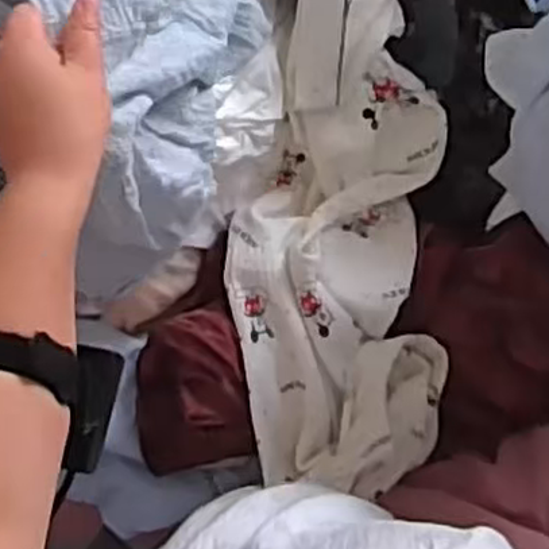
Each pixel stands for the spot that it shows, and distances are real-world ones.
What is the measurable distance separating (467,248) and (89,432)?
47.0 cm

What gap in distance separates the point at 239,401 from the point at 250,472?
89 millimetres

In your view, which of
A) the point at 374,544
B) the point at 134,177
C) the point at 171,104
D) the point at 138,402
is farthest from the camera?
the point at 138,402

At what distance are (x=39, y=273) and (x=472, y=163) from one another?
1.737 ft

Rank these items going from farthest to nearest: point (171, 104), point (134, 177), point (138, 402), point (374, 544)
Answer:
1. point (138, 402)
2. point (171, 104)
3. point (134, 177)
4. point (374, 544)

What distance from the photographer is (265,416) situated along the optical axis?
2.648 feet

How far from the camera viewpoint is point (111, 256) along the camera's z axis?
2.413 feet

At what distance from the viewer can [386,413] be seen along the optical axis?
31.83 inches

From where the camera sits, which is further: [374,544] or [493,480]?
[493,480]

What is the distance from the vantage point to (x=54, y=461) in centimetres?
48.2

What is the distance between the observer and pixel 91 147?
0.522 m

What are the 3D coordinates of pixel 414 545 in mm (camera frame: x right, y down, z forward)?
(73, 141, 491)

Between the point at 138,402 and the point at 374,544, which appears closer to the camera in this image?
the point at 374,544

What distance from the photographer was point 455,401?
2.945 ft

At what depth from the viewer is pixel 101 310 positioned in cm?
83.1

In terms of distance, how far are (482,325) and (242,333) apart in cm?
24.2

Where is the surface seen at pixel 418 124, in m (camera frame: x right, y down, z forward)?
(0.133, -0.138, 0.880)

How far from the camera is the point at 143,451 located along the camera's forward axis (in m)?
0.813

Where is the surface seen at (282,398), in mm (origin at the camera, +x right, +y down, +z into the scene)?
(7, 106, 810)

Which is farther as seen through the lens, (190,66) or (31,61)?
(190,66)

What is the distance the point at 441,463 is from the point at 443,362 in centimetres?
10.2

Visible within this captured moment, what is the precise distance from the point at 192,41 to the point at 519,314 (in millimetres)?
413

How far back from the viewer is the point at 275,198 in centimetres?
86.7
